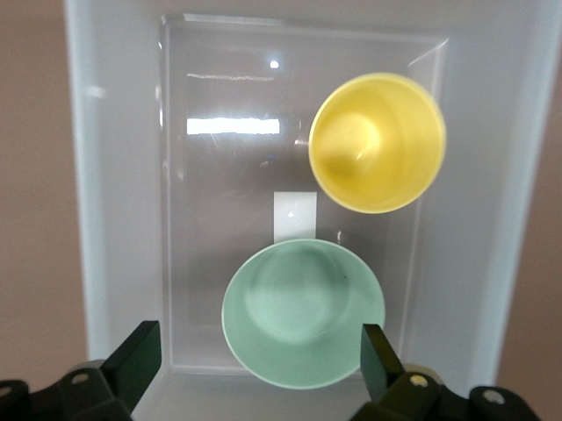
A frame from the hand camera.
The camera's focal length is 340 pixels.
### depth from camera for the small white label near (294, 217)
28.6 cm

### Check whether the distance from the camera to the surface at (415, 303) is below 20 cm.
No

### am i right that the surface at (309, 17) is further from camera than the surface at (407, 202)
Yes

### How far from the surface at (415, 303) is the surface at (309, 17)?
25.0 cm

